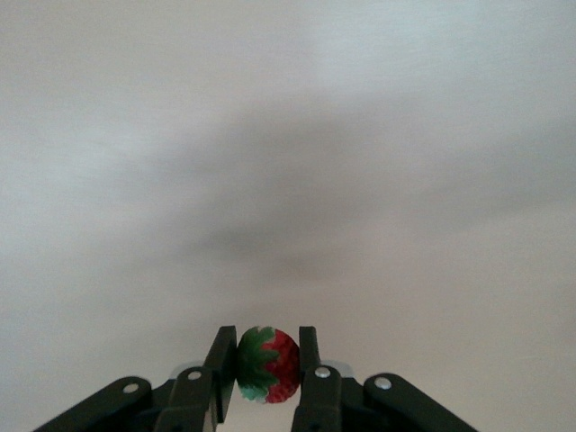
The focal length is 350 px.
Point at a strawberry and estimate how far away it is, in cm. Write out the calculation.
Pixel: (268, 355)
Opposite edges: (268, 327), (268, 402)
Apparent span = 402 - 327 = 75 px
Actual span ≈ 2.9 cm
Distance = focal length * actual span / apparent span = 350 * 2.9 / 75 = 13.5 cm
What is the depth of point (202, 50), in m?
0.247
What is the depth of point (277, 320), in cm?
32.5
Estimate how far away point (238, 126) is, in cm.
26.3
